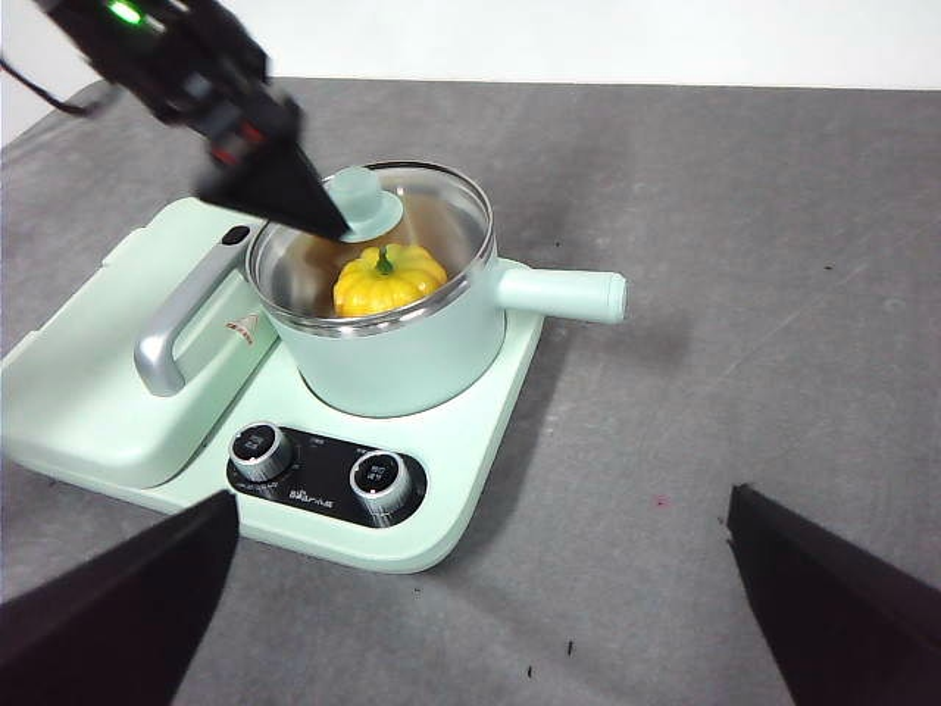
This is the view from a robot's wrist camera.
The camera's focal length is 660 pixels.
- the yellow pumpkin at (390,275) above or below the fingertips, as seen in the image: Above.
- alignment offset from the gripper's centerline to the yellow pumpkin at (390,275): 2.5 in left; 1.7 in down.
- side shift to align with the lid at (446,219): 1.0 in left.
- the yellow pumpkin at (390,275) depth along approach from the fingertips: 13.2 in.
